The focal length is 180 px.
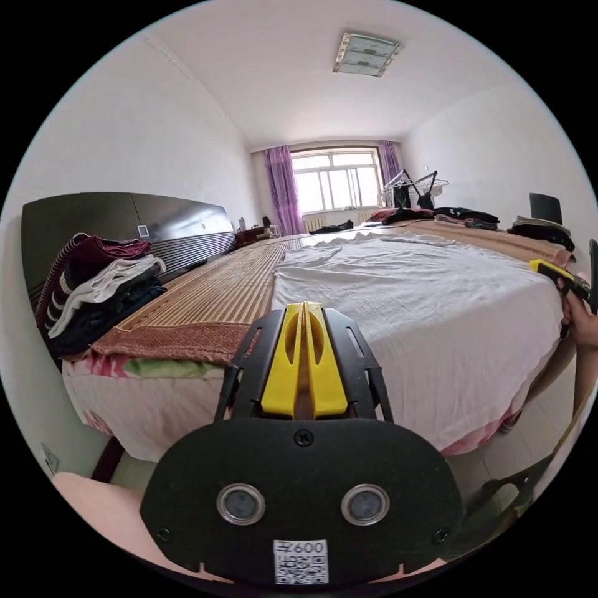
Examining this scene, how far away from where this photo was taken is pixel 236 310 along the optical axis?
290 mm

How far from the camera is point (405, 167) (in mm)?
3159

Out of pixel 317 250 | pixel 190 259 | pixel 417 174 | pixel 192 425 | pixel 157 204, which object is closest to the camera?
pixel 192 425

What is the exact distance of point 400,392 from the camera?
0.461 ft

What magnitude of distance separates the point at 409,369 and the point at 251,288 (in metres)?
0.344

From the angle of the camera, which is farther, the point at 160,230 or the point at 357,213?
the point at 357,213

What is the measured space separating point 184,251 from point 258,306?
1551mm

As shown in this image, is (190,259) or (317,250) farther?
(190,259)

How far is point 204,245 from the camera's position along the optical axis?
1.707m

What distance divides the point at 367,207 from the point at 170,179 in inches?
158.98

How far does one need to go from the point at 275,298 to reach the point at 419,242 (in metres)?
0.578

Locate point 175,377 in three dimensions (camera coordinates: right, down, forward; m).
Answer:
(-0.153, 0.086, 0.169)

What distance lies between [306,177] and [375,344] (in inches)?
184.92

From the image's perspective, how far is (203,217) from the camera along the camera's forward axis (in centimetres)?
173.5

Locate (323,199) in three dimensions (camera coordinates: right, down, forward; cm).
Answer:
(52.3, -260.0, 387.2)

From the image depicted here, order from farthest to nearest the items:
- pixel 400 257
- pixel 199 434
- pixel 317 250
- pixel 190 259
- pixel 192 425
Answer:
pixel 190 259 → pixel 317 250 → pixel 400 257 → pixel 192 425 → pixel 199 434

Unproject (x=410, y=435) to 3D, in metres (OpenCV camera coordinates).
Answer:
(0.037, 0.045, 0.044)

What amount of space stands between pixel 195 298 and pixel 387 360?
0.408m

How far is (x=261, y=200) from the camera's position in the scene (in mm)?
3774

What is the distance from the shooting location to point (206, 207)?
5.941 ft

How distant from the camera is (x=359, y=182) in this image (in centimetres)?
365.7

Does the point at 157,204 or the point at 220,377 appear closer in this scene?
the point at 220,377

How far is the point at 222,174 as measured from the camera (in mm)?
2228
